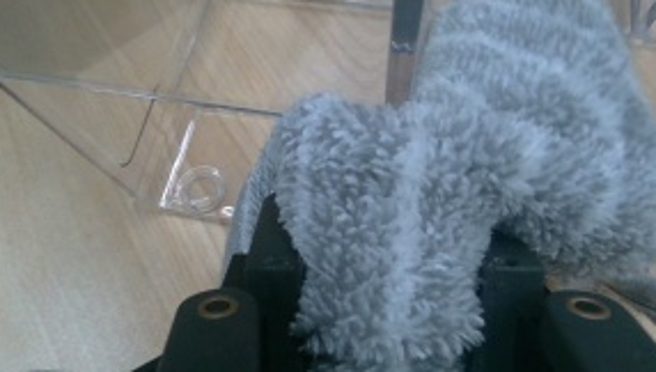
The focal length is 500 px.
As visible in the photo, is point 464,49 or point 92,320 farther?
point 92,320

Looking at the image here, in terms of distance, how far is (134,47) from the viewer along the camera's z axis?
0.199 m

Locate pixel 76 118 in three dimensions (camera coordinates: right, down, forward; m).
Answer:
(-0.095, -0.025, 0.188)

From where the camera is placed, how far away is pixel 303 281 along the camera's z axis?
0.075 m

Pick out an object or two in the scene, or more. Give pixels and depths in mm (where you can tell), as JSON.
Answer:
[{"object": "bunched grey cloth", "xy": [482, 187], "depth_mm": 78}, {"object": "inner divider", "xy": [409, 1]}]

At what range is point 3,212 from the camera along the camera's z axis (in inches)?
6.85

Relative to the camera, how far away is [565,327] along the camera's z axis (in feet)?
0.215

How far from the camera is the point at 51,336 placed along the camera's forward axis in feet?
0.512

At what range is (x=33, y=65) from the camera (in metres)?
0.199

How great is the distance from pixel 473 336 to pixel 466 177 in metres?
0.024

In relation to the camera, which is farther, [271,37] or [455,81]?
[271,37]

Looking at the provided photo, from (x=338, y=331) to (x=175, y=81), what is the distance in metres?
0.147

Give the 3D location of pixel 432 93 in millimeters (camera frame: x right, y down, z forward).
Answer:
(18, -16, 85)

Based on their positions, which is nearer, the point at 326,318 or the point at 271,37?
the point at 326,318

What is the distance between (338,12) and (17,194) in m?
0.137

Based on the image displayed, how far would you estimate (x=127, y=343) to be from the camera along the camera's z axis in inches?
6.05

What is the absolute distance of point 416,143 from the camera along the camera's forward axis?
7.9cm

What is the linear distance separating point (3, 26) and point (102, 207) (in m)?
0.100
